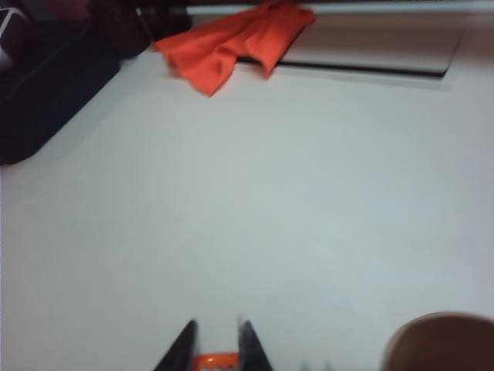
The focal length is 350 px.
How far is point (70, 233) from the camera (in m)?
0.406
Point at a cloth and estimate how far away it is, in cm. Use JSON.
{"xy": [203, 53], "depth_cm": 55.4}
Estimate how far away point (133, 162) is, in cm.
45.8
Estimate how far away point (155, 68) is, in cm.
60.8
